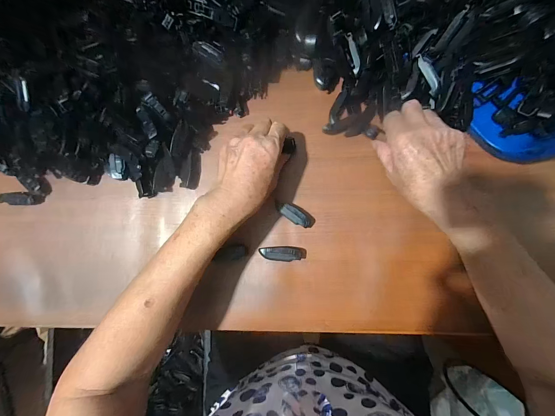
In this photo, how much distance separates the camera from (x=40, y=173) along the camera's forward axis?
359 mm

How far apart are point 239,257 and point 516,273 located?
0.297m

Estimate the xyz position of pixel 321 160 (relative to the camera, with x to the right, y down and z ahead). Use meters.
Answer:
(0.062, -0.066, 0.356)

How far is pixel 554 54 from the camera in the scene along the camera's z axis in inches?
10.90

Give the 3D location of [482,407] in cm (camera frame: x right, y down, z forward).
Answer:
(42.1, 41.0, 52.7)

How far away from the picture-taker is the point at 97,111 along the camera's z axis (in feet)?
1.076

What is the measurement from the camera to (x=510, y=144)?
1.045 ft

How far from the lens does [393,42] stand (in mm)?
314

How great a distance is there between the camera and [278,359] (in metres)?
0.415

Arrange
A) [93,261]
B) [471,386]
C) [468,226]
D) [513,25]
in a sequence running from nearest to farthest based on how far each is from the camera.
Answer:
[468,226] → [513,25] → [93,261] → [471,386]

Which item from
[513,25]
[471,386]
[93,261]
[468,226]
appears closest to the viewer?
[468,226]

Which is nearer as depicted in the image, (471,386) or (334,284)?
(334,284)

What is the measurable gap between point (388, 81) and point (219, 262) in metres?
0.326

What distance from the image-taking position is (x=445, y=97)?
1.048 ft

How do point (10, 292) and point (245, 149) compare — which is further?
point (10, 292)

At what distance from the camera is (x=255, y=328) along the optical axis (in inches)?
13.68

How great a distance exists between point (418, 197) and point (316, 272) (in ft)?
0.510

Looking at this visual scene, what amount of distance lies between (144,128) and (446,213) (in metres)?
0.361

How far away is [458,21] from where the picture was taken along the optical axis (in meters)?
0.296

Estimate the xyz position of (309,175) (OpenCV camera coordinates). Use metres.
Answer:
(0.044, -0.045, 0.356)

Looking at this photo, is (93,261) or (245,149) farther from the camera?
(93,261)

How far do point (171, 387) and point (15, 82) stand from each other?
78.7cm

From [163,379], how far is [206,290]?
22.66 inches
